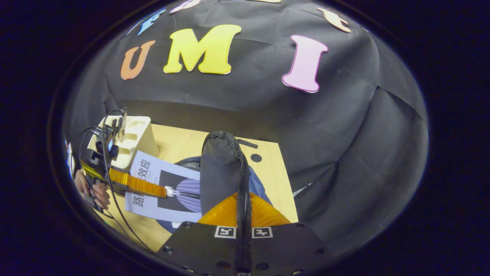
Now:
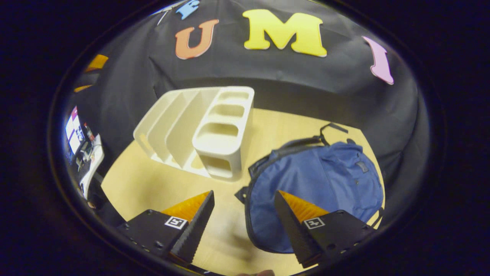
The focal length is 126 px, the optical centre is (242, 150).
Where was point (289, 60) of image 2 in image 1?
[196, 82]
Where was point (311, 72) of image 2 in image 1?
[213, 92]
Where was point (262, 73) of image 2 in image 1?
[173, 96]
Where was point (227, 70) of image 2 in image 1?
[150, 93]
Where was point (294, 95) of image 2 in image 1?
[199, 115]
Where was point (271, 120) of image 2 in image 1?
[178, 139]
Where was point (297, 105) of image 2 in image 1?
[203, 124]
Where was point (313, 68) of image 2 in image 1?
[215, 88]
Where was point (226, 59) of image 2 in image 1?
[150, 83]
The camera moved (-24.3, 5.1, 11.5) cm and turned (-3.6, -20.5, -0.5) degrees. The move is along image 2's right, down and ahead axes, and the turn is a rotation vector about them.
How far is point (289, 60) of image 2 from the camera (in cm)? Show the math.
In image 1: (196, 82)
Lens distortion: too large to triangulate
Depth ≈ 39.1 cm
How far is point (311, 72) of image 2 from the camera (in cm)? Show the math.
In image 1: (213, 92)
Lens distortion: too large to triangulate
Depth ≈ 39.0 cm
